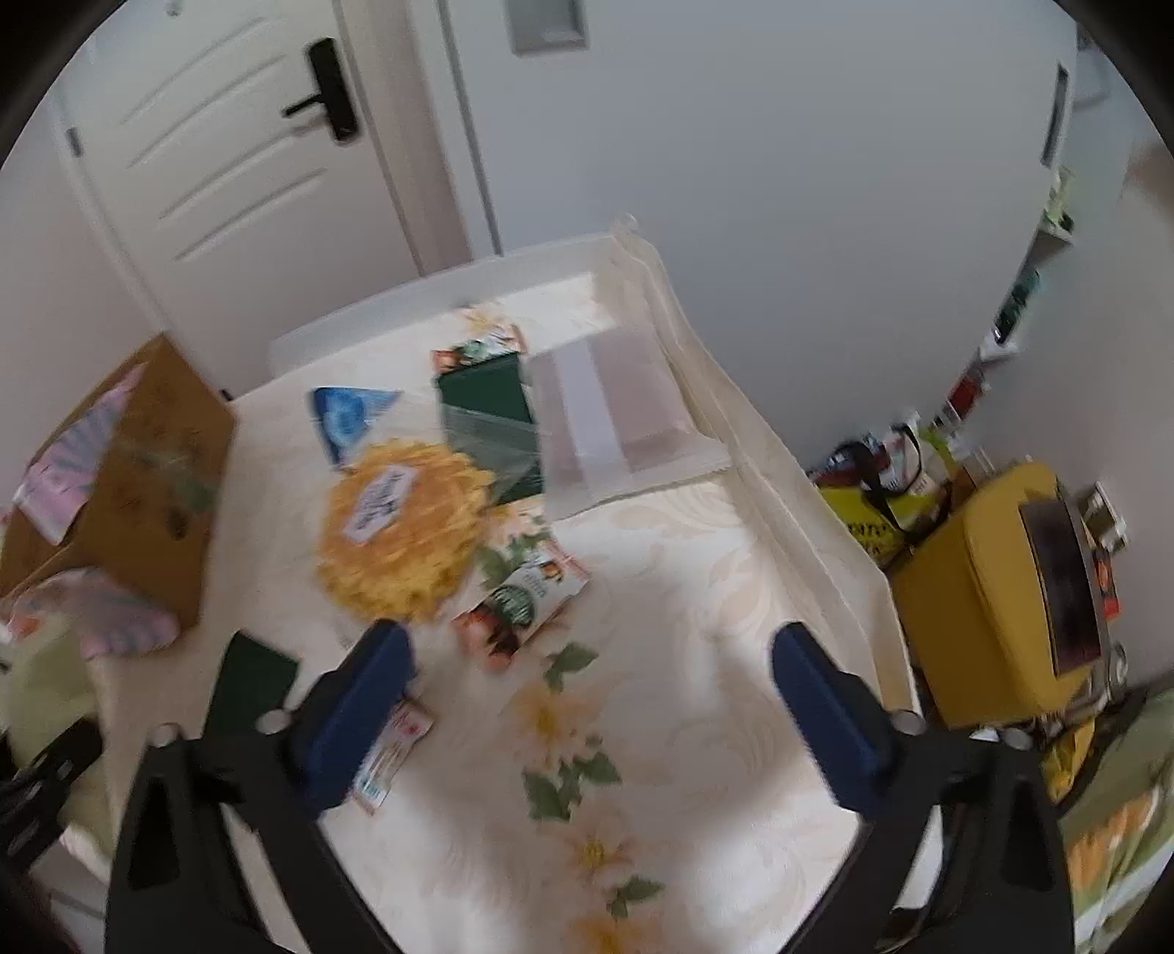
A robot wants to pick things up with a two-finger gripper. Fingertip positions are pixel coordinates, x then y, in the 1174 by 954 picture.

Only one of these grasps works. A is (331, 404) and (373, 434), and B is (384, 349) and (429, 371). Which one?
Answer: A

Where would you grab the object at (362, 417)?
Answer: [[304, 430], [408, 396]]

